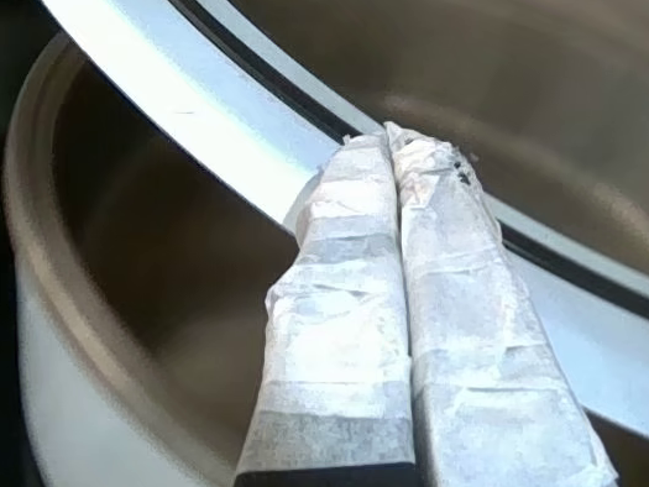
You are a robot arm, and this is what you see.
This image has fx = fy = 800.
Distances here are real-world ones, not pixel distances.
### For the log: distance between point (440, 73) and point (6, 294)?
23.6 centimeters

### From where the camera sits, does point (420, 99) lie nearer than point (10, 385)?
no

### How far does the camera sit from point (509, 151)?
41.8 centimeters

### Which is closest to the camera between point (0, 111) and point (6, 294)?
point (6, 294)

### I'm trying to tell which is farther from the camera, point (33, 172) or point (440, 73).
point (440, 73)

